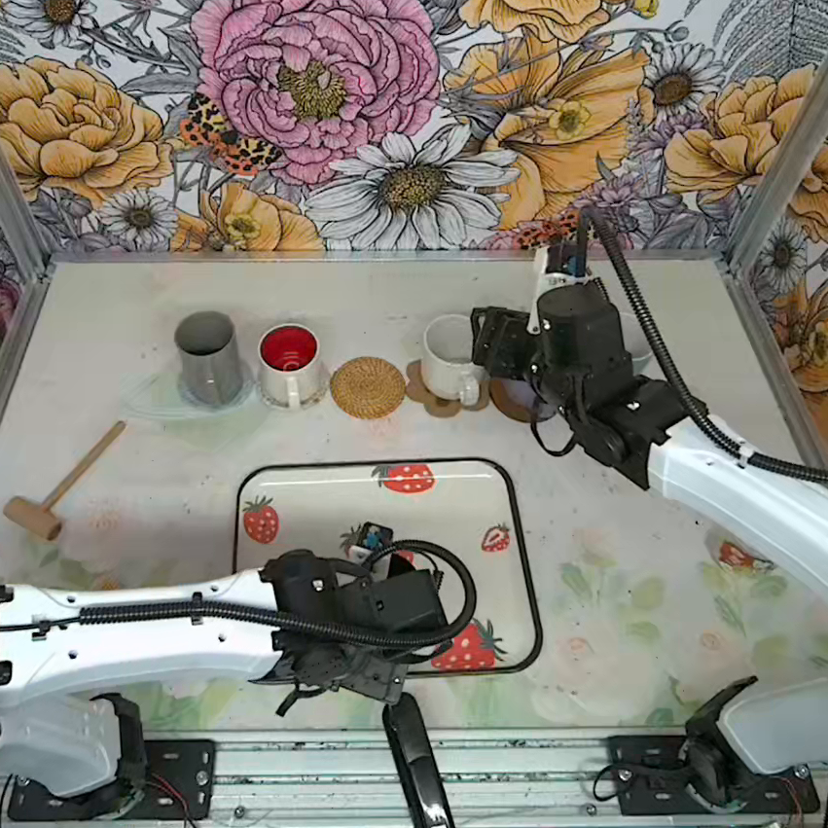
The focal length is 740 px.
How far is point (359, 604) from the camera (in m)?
0.582
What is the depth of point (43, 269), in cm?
126.7
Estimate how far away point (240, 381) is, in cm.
107.0
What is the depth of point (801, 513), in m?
0.495
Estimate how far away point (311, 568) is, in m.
0.553
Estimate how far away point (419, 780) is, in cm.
71.2
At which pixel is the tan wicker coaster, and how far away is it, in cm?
(369, 388), 107.1 cm
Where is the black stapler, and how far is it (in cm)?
(434, 819), 69.5 cm
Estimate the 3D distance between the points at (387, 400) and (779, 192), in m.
0.707
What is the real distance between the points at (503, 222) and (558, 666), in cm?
69.5
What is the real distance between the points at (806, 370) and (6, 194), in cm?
125.9
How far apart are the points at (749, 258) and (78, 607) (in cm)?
120.2
